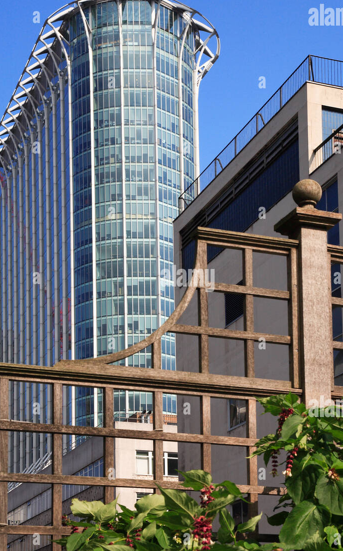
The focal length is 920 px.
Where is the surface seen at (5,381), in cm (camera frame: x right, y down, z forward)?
(-136, 87, 758)

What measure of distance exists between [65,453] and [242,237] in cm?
6728

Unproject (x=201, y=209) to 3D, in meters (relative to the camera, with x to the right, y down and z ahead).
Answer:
(1.32, -2.95, 41.08)

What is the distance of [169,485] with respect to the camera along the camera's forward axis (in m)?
7.44

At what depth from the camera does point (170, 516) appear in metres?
6.22

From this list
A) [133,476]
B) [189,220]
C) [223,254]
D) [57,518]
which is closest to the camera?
[57,518]

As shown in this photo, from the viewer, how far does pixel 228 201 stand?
37.9 m

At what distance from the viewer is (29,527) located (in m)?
7.30

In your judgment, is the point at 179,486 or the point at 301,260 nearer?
the point at 179,486

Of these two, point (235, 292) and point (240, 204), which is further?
point (240, 204)

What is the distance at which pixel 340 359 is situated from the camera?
2669 centimetres

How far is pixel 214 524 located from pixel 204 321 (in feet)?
63.4

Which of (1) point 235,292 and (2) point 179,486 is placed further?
(1) point 235,292

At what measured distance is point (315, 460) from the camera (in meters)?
6.72

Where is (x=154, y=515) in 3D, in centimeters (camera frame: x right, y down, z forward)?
(-12, 167, 639)

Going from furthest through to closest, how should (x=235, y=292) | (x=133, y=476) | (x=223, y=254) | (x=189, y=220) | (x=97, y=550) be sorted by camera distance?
(x=133, y=476) → (x=189, y=220) → (x=223, y=254) → (x=235, y=292) → (x=97, y=550)

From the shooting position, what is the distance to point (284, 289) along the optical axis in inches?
1279

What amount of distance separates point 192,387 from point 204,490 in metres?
1.79

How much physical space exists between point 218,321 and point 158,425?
28.4 metres

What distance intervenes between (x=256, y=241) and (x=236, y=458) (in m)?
24.7

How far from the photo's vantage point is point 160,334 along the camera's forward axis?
8226mm

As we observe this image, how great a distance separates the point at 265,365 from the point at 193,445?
7921 mm

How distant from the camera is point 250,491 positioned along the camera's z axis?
801cm
